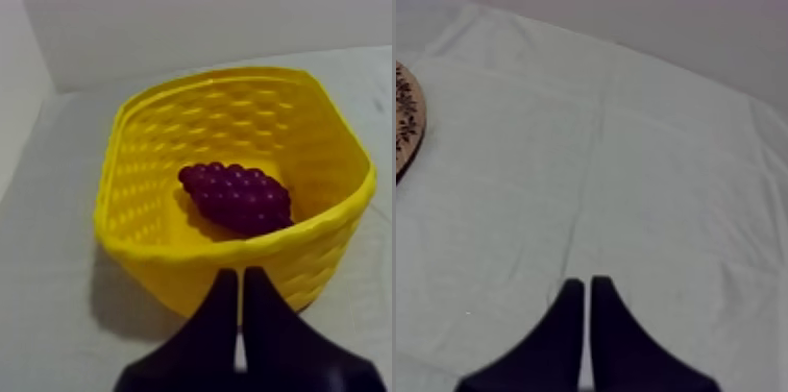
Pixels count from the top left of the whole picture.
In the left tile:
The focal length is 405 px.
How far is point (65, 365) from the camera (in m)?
0.30
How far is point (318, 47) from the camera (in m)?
0.66
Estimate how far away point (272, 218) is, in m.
0.34
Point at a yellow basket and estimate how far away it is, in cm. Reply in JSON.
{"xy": [327, 240], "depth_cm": 23.9}
